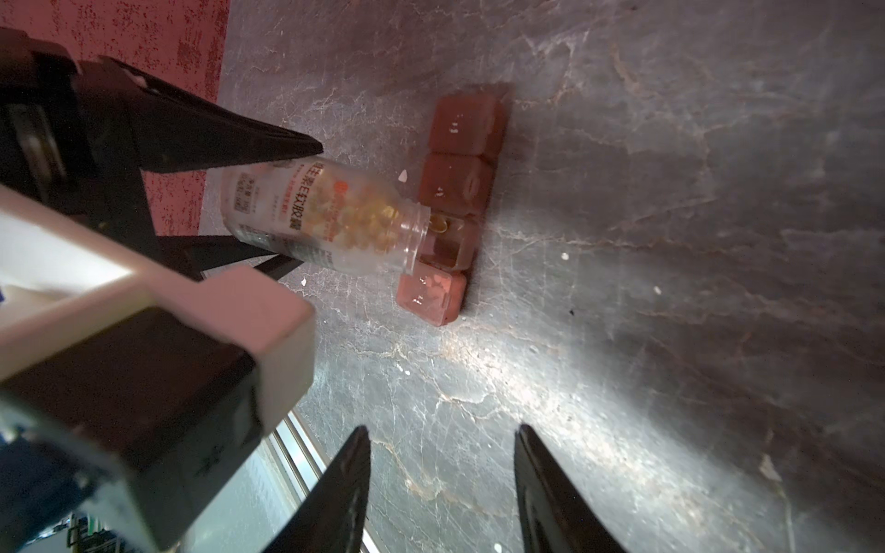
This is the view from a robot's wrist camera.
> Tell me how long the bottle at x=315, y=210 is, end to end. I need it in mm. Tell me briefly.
Physically, the bottle at x=315, y=210 is about 93 mm in length.
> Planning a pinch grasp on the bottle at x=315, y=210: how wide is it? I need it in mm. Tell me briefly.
Width-wise, the bottle at x=315, y=210 comes in at 47 mm.
